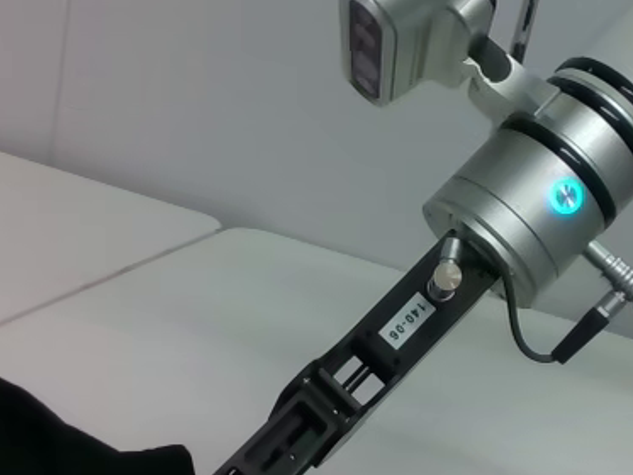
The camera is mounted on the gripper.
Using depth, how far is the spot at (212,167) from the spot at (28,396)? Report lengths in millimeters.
429 mm

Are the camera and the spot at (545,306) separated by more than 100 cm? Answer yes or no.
no

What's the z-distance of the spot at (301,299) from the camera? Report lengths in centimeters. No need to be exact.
74 cm

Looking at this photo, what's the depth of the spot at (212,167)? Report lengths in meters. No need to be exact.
0.90 m

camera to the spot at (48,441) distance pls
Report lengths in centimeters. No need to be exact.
47 cm

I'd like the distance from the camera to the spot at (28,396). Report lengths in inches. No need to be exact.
19 in

